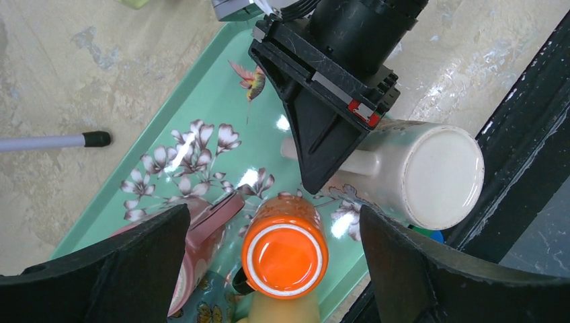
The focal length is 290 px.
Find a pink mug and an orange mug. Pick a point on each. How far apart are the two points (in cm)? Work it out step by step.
Pink mug: at (204, 235), depth ≈ 26.4 cm
Orange mug: at (281, 272), depth ≈ 26.8 cm
Difference in the image plane ≈ 7.9 cm
Depth difference = 26.8 - 26.4 = 0.4 cm
Straight-line distance = √(difference in the image plane² + depth difference²) = √(7.9² + 0.4²) = 7.9 cm
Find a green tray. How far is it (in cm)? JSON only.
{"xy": [202, 112], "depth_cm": 34.3}
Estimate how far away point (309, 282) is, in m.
0.266
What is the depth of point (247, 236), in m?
0.268
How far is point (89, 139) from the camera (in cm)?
32.8
